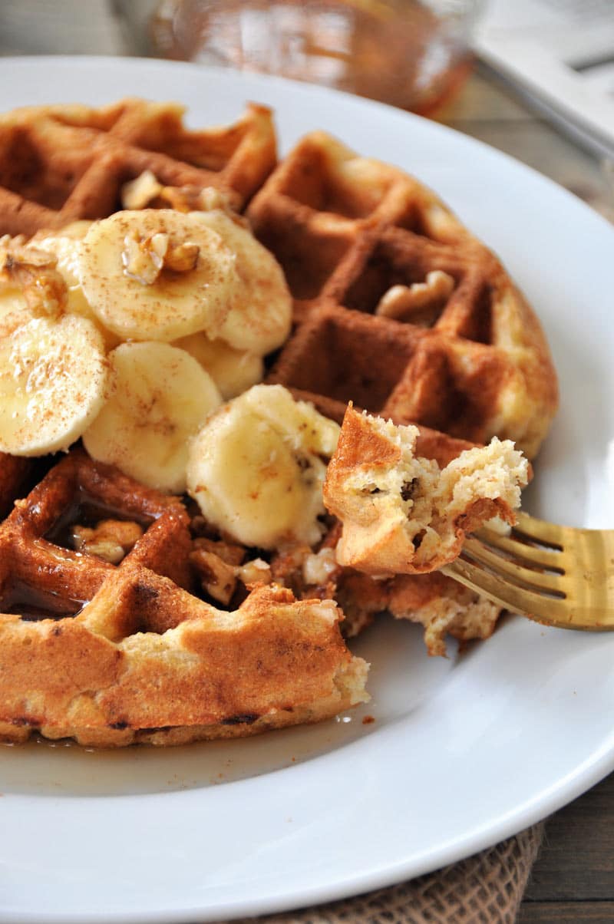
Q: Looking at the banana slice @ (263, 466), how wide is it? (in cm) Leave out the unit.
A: 3.2
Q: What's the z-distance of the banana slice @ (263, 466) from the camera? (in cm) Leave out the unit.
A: 29.0
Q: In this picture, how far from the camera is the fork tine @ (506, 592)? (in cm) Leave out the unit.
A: 28.2
